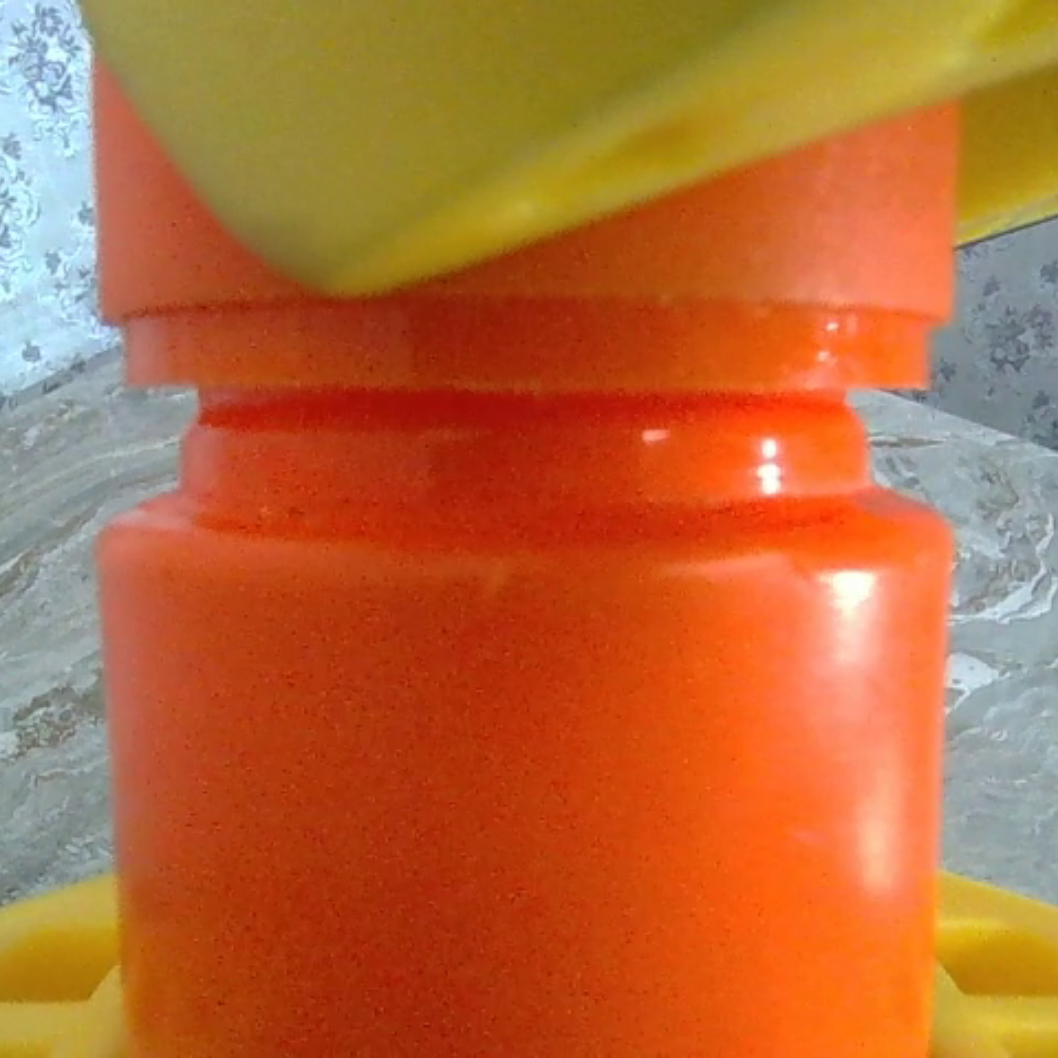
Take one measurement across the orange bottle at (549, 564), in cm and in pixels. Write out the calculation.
Actual size: about 5.3 cm
Opposite edges: (102, 564), (948, 564)
Size in the image = 948 - 102 = 846 px
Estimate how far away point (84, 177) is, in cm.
49.6
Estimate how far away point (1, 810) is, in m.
0.306
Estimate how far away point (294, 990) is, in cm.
5.1
